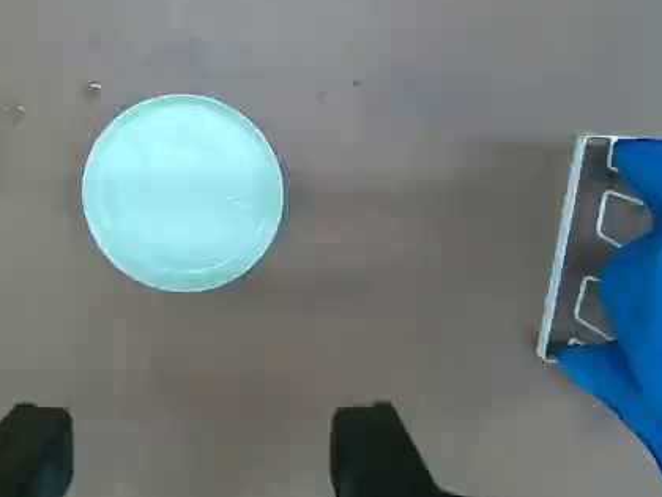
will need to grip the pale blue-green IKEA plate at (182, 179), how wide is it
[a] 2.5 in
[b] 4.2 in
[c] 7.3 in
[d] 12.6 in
[c] 7.3 in

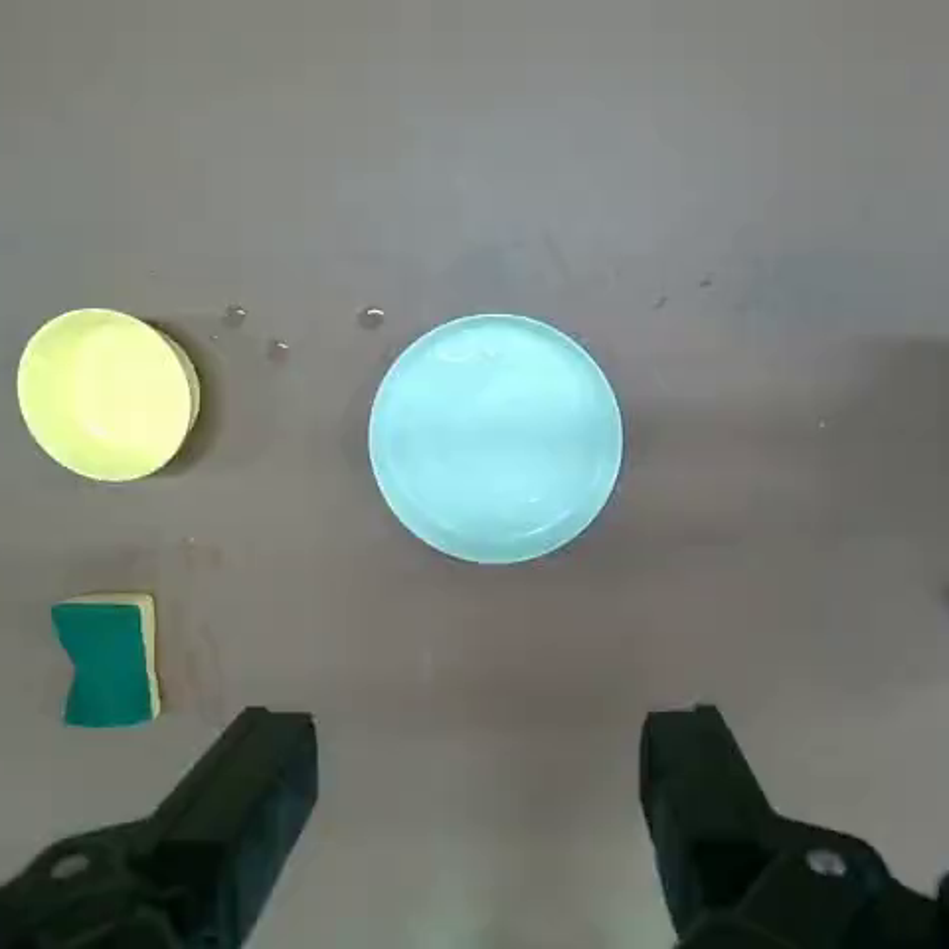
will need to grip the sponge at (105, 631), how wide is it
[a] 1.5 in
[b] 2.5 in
[b] 2.5 in

